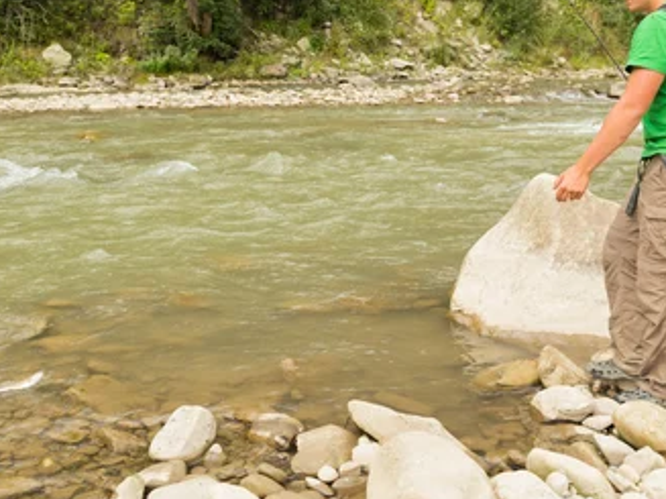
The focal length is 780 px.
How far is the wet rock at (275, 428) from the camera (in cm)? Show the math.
Edge pixels: (250, 420), (297, 437)
Physical span ≈ 19.3 cm
Span in the image = √((297 − 250)² + (437 − 420)²) = 50 px
Depth = focal length × physical span ÷ span in the image = 780 × 19.3 ÷ 50 = 301.1 cm
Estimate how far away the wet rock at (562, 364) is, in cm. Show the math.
Edge pixels: (538, 373), (587, 373)
Physical span ≈ 21.9 cm
Span in the image = 587 − 538 = 49 px
Depth = focal length × physical span ÷ span in the image = 780 × 21.9 ÷ 49 = 348.6 cm
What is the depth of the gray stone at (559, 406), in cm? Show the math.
Edge pixels: (530, 403), (595, 404)
Physical span ≈ 26.3 cm
Span in the image = √((595 − 530)² + (404 − 403)²) = 65 px
Depth = focal length × physical span ÷ span in the image = 780 × 26.3 ÷ 65 = 315.6 cm
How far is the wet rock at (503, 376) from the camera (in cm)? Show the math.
Edge pixels: (474, 379), (539, 371)
Physical span ≈ 29.9 cm
Span in the image = √((539 − 474)² + (379 − 371)²) = 65 px
Depth = focal length × physical span ÷ span in the image = 780 × 29.9 ÷ 65 = 358.8 cm
